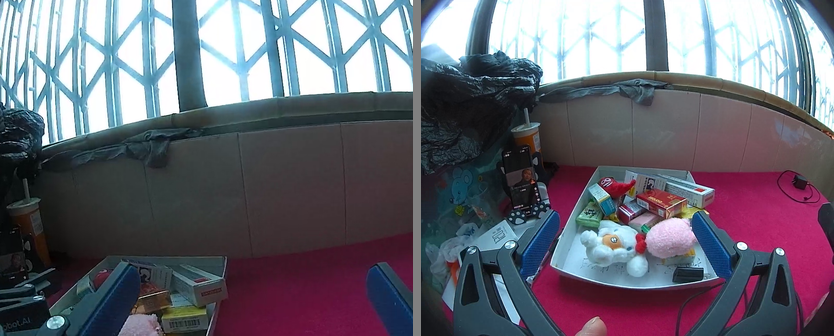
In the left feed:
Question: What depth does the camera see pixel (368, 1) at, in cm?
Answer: Roughly 60.2cm from the viewpoint.

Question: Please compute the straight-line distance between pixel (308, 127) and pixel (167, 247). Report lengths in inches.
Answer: Approximately 14.9in.

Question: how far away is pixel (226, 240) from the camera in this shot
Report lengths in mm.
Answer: The camera is 536mm from pixel (226, 240).

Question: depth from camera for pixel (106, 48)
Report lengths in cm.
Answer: Roughly 77.5cm.

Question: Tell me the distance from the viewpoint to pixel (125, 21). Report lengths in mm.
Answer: Its depth is about 753mm.

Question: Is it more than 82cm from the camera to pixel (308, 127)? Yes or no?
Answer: no

